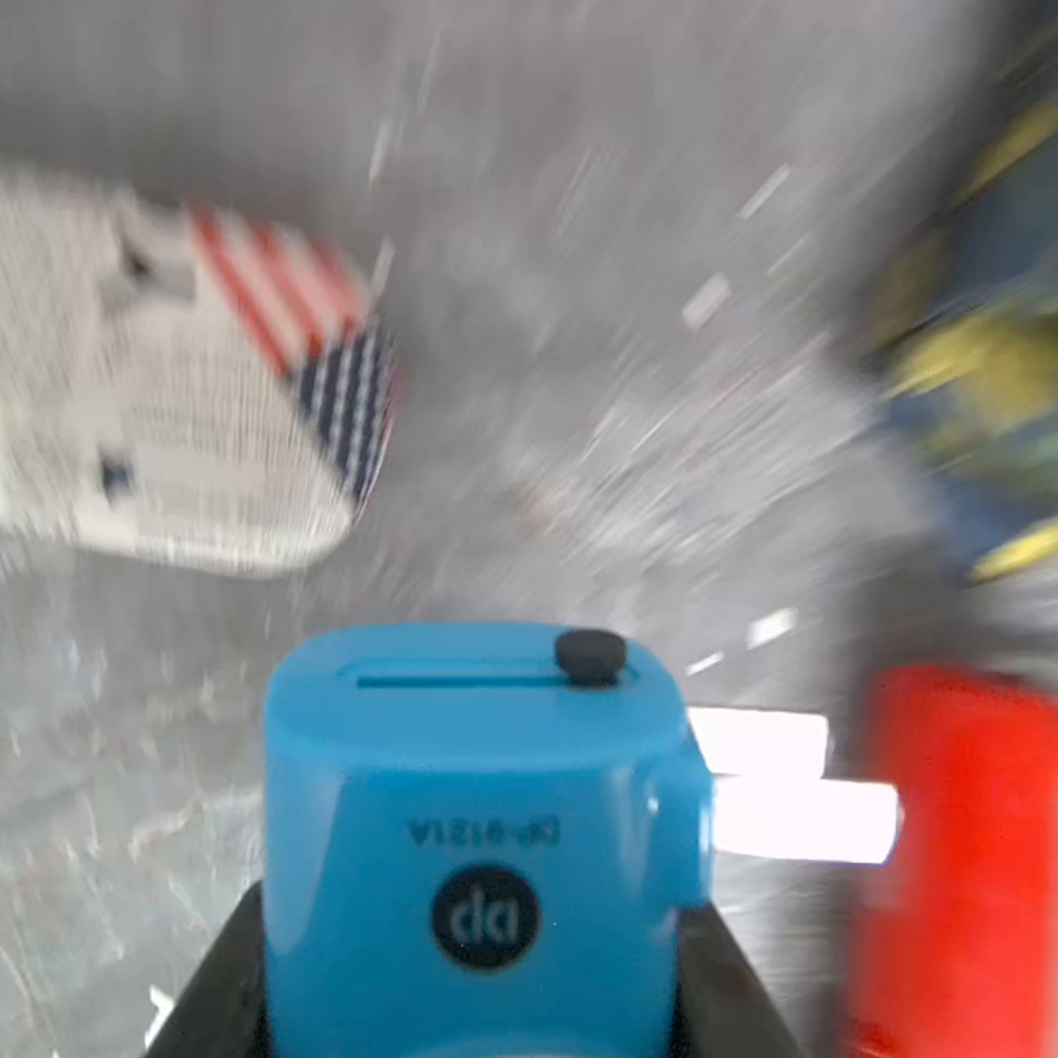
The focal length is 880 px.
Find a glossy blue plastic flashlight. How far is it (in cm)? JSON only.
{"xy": [486, 774], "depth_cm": 6.5}
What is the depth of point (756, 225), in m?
0.192
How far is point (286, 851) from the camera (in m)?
0.068
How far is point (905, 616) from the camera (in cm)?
19.0
